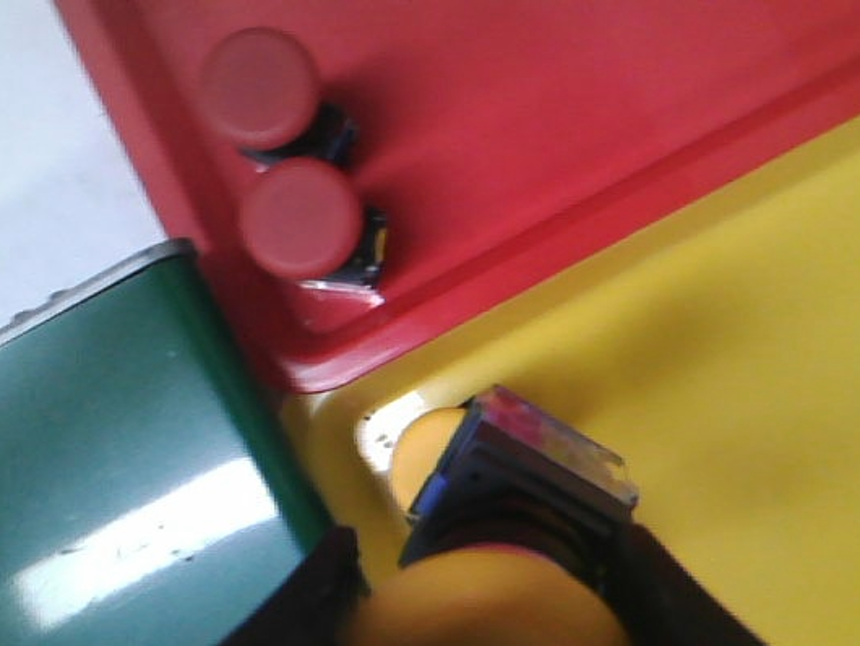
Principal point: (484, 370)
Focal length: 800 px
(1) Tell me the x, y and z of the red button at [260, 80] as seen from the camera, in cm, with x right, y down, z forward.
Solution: (-7.2, -9.3, 25.8)
